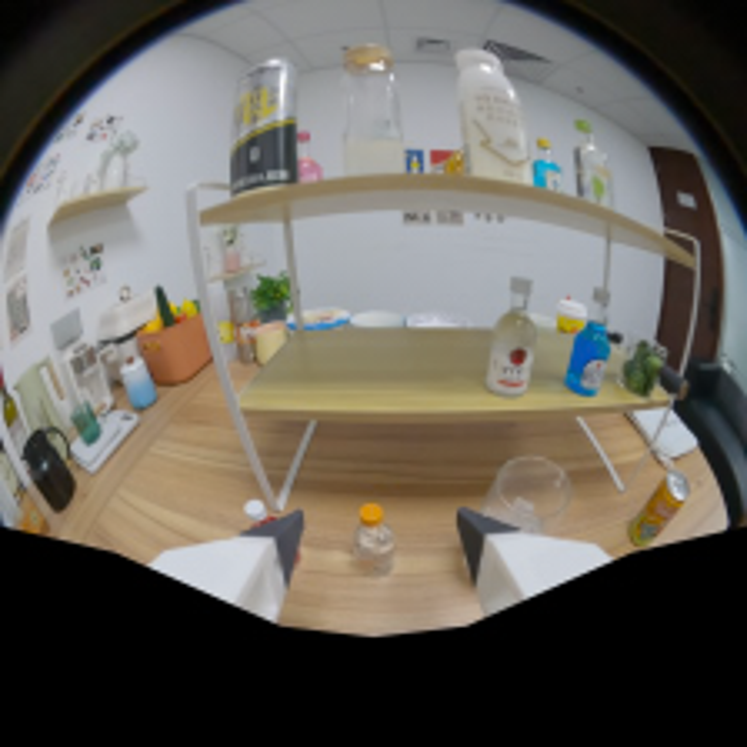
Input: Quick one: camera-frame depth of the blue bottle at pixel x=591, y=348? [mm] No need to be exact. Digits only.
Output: 201
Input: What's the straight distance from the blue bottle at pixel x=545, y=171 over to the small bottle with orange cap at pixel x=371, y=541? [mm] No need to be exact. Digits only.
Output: 404
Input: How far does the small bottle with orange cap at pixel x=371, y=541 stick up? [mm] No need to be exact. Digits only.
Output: 96
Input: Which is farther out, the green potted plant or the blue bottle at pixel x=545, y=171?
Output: green potted plant
